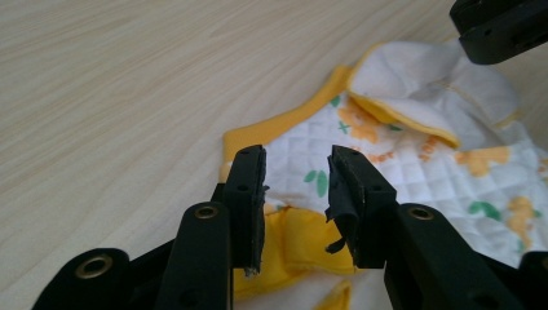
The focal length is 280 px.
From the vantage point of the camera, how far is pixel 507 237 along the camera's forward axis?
4.06 inches

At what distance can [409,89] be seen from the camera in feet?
0.608

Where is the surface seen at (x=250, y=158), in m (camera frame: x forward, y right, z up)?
(0.094, -0.008, -0.001)

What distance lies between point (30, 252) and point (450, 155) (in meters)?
0.224

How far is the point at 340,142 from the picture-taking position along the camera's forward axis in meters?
0.158

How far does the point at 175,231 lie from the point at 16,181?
0.096m

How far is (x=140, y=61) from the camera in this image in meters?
0.204

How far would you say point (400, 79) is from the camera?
0.184 metres

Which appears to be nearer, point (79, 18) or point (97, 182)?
point (97, 182)

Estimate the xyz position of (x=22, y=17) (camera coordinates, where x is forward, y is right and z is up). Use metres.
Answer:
(0.214, -0.193, 0.106)

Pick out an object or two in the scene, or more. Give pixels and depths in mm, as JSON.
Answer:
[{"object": "orange-edged cloth", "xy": [402, 160], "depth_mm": 157}]

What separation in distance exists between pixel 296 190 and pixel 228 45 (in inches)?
5.42

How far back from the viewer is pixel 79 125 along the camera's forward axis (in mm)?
176

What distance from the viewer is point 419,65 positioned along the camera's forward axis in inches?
7.51

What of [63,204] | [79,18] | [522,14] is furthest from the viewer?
[79,18]

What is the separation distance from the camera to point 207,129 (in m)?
0.182

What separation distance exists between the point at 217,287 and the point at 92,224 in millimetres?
134

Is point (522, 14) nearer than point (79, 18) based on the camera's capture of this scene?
Yes
